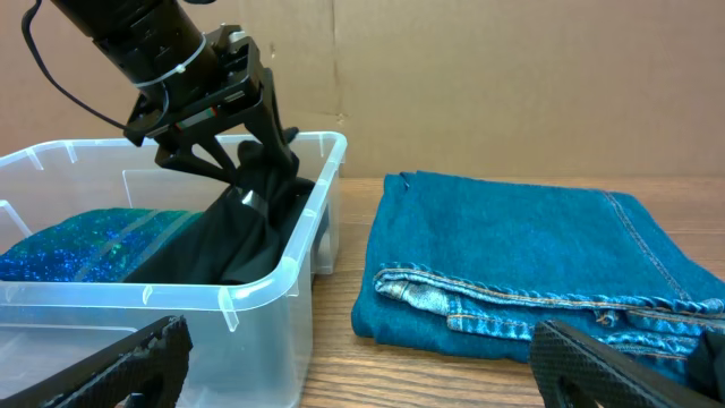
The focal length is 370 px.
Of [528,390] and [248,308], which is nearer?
[248,308]

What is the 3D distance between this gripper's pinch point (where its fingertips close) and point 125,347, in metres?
0.05

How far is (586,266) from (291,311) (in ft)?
0.86

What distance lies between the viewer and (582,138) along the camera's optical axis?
57.5cm

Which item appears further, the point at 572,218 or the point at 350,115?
the point at 350,115

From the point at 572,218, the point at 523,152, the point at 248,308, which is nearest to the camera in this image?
the point at 248,308

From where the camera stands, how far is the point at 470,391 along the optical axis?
10.77 inches

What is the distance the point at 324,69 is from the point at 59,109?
1.625ft

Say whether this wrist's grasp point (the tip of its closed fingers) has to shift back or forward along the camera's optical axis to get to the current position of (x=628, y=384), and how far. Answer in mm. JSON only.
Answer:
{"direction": "back", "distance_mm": 33}

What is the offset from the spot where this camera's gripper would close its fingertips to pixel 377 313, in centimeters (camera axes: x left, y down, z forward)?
(-1.6, 5.7, 21.0)

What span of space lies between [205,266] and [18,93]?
65.5cm

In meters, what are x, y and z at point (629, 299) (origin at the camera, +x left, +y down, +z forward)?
(-0.208, 0.075, 0.281)

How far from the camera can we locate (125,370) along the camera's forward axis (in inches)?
2.78

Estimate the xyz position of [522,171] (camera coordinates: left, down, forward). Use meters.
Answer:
(-0.272, -0.051, 0.610)

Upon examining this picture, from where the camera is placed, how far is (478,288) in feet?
0.98

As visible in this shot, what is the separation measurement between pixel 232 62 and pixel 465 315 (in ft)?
0.86

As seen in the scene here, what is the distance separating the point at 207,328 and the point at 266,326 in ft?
0.10

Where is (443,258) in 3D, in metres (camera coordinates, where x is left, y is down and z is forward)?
(-0.076, 0.051, 0.332)

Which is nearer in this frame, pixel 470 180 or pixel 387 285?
pixel 387 285

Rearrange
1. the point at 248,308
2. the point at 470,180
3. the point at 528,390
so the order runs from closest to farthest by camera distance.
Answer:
1. the point at 248,308
2. the point at 528,390
3. the point at 470,180

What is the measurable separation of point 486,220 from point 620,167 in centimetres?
35.1

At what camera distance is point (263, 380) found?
23.8 centimetres

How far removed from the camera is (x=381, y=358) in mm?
304

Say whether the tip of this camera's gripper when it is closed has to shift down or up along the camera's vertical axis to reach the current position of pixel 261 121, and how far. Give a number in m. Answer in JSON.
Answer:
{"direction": "up", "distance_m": 0.095}

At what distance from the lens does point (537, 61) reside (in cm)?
53.7

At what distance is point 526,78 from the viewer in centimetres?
54.8

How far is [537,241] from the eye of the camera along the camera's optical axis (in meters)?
0.35
